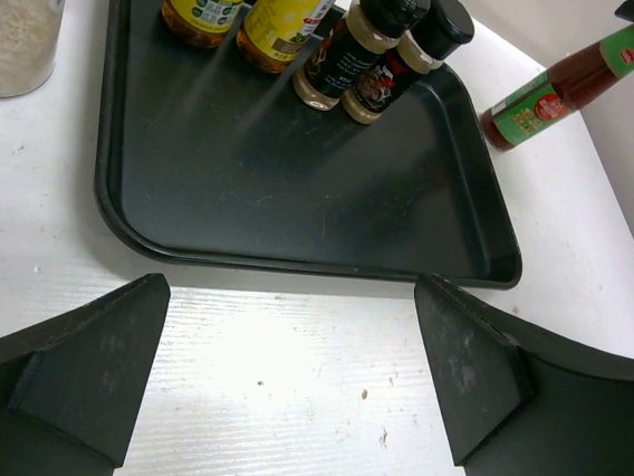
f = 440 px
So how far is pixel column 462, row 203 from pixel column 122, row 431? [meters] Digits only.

0.358

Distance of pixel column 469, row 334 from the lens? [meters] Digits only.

0.101

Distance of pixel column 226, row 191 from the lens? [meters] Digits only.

0.258

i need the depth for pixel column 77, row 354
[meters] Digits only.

0.091

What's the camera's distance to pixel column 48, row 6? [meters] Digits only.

0.176

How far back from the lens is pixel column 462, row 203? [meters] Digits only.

0.407

